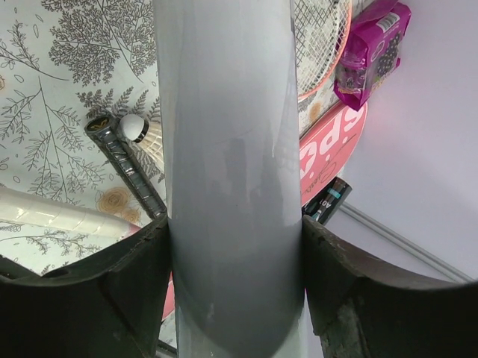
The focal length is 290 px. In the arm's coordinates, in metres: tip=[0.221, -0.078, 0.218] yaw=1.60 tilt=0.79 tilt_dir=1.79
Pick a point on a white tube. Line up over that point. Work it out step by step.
White tube: at (20, 208)
Where the gripper would land: (74, 90)
Error right in the picture ~ -0.082 m
Error up in the picture ~ -0.060 m
Picture right, in the arm's axes = (cos(yaw), sin(yaw)) = (cos(1.60), sin(1.60)) = (-0.029, 1.000)
Picture up, in the arm's axes = (-sin(yaw), cos(yaw)) = (-1.000, -0.029)
Move = error right * picture right + error up * picture up = -0.082 * (-0.029, 1.000) + (-0.060) * (-1.000, -0.029) = (0.062, -0.080) m
New position = tip + move = (0.221, -0.078) + (0.062, -0.080) = (0.283, -0.158) m
Length of the move = sqrt(0.062**2 + (-0.080)**2) = 0.101 m
Already lined up (within 0.02 m)? 0.101 >= 0.02, so no
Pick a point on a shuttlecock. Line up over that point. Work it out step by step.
Shuttlecock: at (142, 132)
Where the gripper would land: (74, 90)
Error right in the picture ~ 0.042 m
Error up in the picture ~ -0.049 m
Picture right, in the arm's axes = (cos(yaw), sin(yaw)) = (cos(1.60), sin(1.60)) = (-0.029, 1.000)
Picture up, in the arm's axes = (-sin(yaw), cos(yaw)) = (-1.000, -0.029)
Move = error right * picture right + error up * picture up = 0.042 * (-0.029, 1.000) + (-0.049) * (-1.000, -0.029) = (0.048, 0.043) m
New position = tip + move = (0.221, -0.078) + (0.048, 0.043) = (0.269, -0.035) m
Length of the move = sqrt(0.048**2 + 0.043**2) = 0.064 m
Already lined up (within 0.02 m)? 0.064 >= 0.02, so no
